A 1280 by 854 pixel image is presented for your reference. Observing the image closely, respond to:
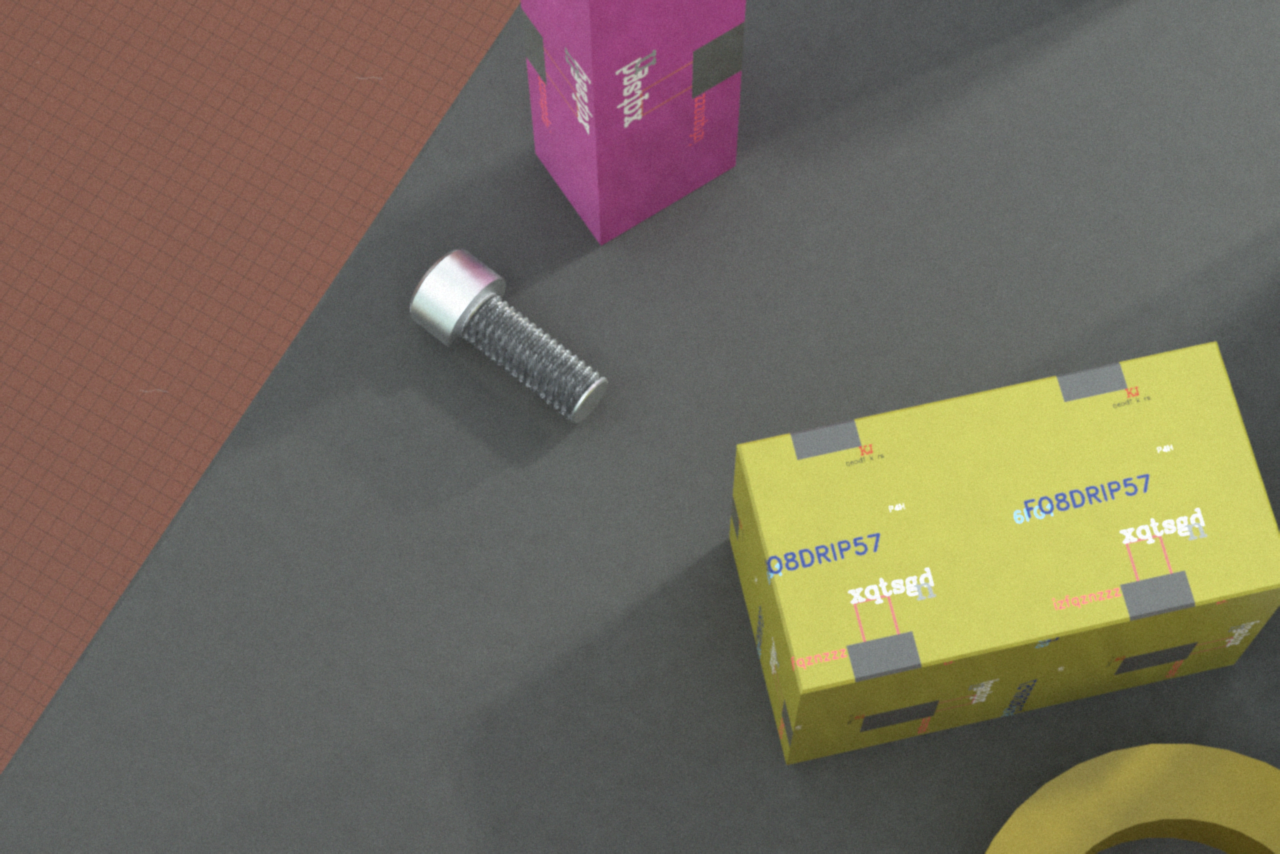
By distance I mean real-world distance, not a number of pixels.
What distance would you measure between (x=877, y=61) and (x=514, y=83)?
108 mm

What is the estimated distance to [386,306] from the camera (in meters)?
0.76

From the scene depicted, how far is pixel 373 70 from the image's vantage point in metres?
1.54

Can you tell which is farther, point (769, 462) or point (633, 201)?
point (633, 201)

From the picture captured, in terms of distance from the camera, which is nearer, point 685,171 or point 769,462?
point 769,462

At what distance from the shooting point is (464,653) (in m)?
0.72

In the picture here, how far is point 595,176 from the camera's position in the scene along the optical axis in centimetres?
72.3

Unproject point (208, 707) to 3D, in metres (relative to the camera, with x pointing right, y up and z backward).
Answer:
(-0.117, -0.076, -0.717)

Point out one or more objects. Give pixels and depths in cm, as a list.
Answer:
- box (1003,551): 65.1 cm

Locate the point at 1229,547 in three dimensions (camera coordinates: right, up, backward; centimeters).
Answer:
(14.6, -3.0, -65.1)

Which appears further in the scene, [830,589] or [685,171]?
[685,171]

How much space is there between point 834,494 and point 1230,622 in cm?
10.8

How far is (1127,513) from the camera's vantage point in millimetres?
654

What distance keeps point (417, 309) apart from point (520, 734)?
0.402 ft

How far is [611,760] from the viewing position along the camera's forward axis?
711 millimetres

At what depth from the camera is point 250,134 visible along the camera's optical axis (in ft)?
5.01

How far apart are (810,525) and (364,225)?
886 mm

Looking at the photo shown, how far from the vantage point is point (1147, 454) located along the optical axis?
25.98 inches
